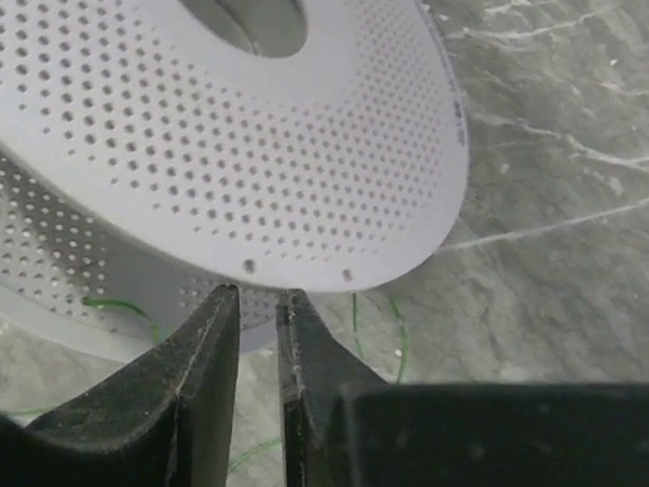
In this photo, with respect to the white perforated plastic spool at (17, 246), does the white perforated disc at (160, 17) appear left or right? right
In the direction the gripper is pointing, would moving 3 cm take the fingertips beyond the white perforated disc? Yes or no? no
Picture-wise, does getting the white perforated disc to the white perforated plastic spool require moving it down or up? down
